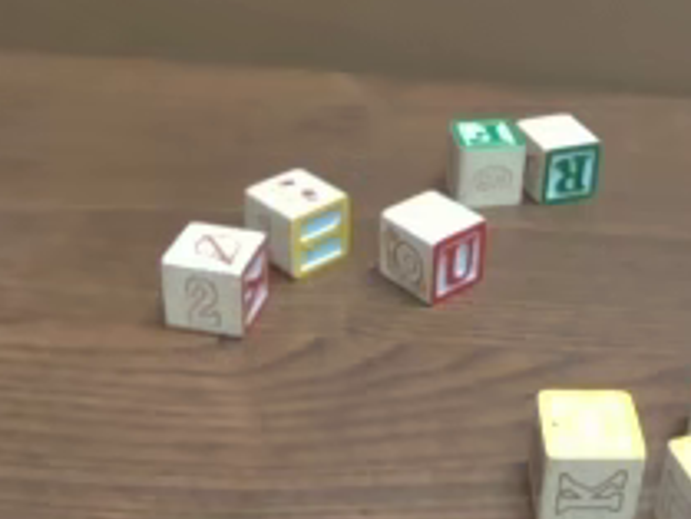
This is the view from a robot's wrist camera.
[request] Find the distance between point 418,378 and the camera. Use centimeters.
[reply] 38.7
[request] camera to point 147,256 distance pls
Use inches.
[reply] 18.0
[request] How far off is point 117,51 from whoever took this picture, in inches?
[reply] 26.7
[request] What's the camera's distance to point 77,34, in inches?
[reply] 26.7
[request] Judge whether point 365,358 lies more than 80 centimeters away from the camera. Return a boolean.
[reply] false
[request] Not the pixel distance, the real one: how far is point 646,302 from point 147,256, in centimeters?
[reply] 20.6
